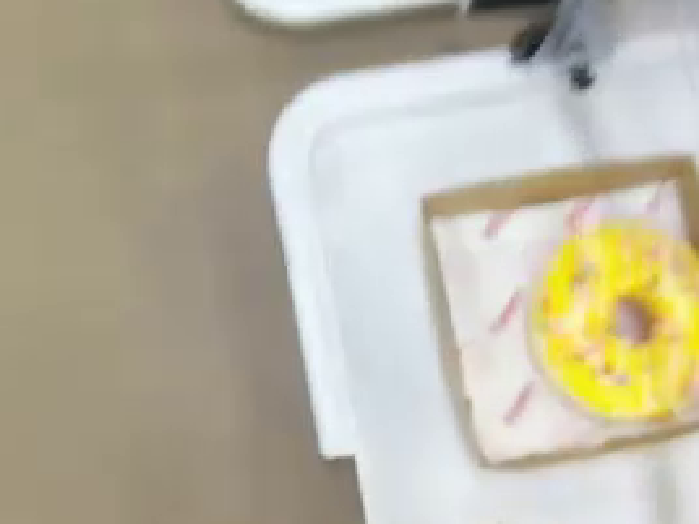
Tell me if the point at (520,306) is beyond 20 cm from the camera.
yes
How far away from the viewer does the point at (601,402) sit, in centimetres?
42.5 cm.
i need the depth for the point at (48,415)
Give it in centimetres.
Looks like 44.2 cm.
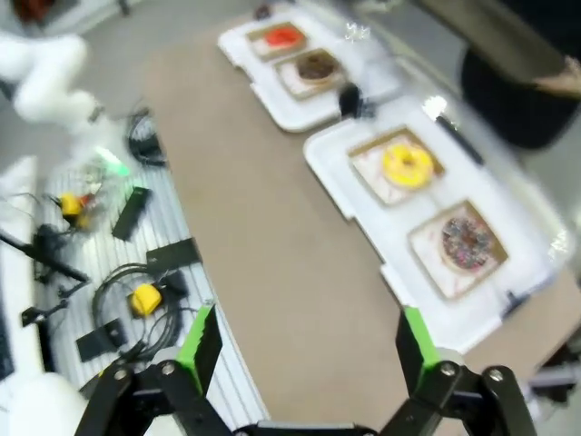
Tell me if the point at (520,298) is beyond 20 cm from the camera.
yes
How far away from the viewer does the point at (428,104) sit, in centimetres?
41.4 cm.
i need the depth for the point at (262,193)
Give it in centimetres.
Looks like 61.0 cm.
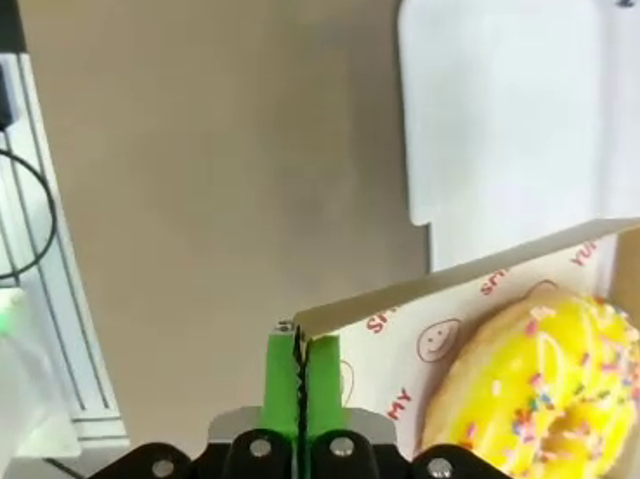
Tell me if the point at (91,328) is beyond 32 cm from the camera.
yes
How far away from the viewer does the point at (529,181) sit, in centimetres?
45.4 cm.
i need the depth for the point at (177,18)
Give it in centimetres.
Looks like 39.1 cm.
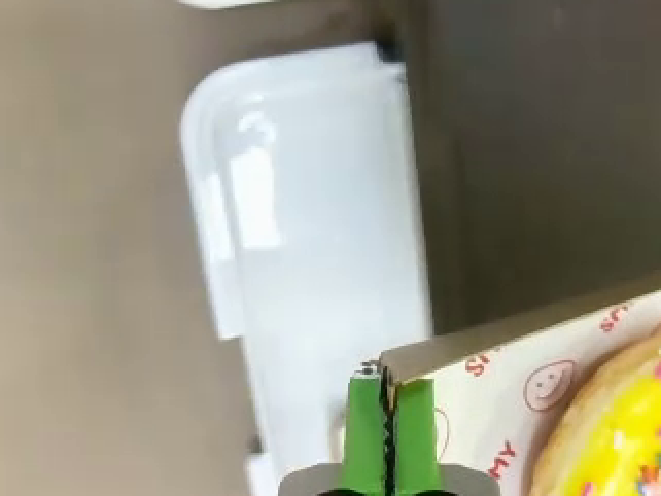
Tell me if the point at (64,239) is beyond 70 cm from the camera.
no
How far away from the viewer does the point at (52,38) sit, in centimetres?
45.4 cm.
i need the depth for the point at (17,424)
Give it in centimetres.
Looks like 53.7 cm.
